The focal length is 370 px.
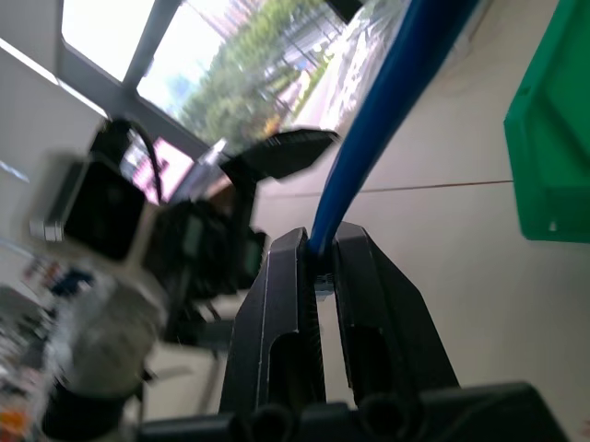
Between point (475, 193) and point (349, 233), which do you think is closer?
point (349, 233)

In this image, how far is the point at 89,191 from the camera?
15.7 centimetres

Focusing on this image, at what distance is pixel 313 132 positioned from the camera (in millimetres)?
193

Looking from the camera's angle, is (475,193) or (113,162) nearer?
(113,162)

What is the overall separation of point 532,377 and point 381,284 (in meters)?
0.16

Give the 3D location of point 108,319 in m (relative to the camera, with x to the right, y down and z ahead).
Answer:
(-0.117, 0.064, 0.231)

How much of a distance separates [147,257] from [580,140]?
0.782ft

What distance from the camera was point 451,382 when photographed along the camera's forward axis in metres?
0.06

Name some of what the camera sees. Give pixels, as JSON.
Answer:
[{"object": "cable", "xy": [396, 92]}]

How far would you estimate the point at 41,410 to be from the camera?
0.25 meters

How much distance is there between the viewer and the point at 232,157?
0.21 m

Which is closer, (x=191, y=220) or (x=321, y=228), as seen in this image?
(x=321, y=228)

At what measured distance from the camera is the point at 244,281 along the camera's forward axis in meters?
0.19

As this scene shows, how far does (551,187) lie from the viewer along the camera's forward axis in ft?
0.64

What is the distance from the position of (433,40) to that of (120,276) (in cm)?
16.4

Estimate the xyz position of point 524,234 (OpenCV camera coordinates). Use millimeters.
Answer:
(129, 7, 198)

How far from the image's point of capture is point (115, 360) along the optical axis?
0.24m

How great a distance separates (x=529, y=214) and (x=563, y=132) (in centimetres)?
5.1
